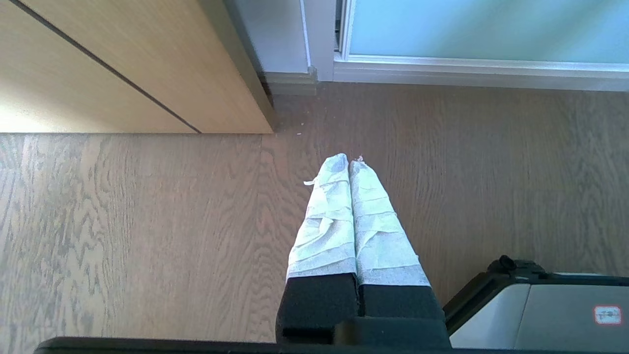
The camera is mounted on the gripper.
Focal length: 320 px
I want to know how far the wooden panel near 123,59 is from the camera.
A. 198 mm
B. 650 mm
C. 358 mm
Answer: C
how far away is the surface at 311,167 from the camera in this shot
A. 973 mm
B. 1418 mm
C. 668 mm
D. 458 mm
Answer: C
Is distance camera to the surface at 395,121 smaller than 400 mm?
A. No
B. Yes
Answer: A
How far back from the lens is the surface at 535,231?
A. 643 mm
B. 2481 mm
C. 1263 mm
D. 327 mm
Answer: A
